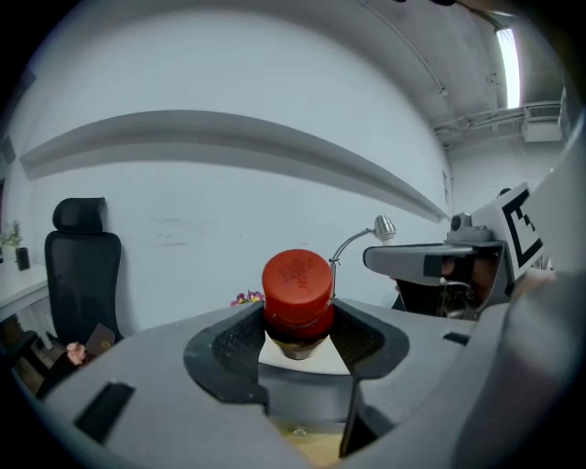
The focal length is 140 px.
**What's the camera's distance to the spot at pixel [247, 125]?**
49.9 cm

**what is distance of the spot at pixel [349, 234] to the camera**
87.7 cm

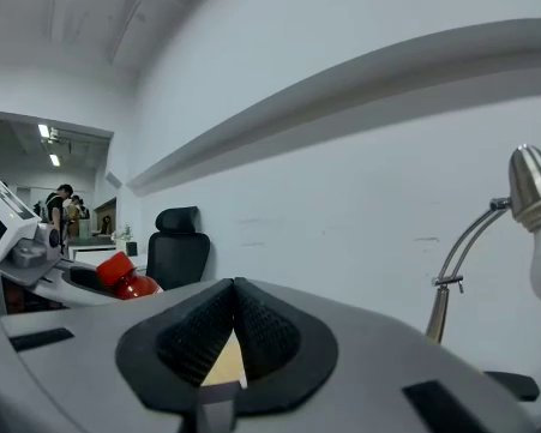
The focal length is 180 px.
**What's the camera's distance to the spot at pixel [294, 64]?**
49.6 cm

**what is distance of the bottle @ [121, 275] to the camera**
11.7 cm

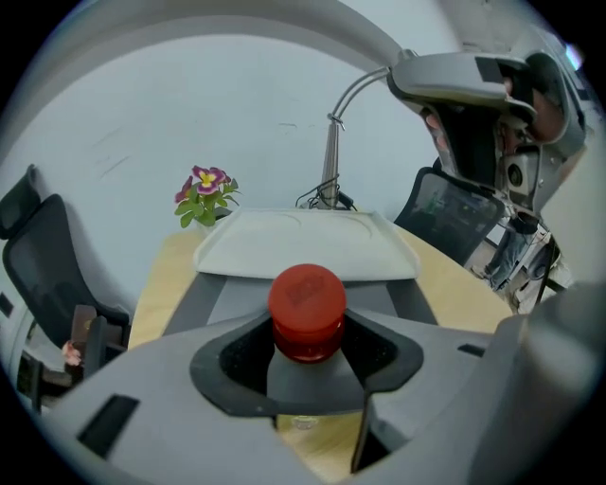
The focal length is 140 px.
**What's the camera's distance to the spot at pixel [274, 116]?**
41.5 cm

**what is distance of the spot at pixel [321, 215] to the camera**
24.5 cm

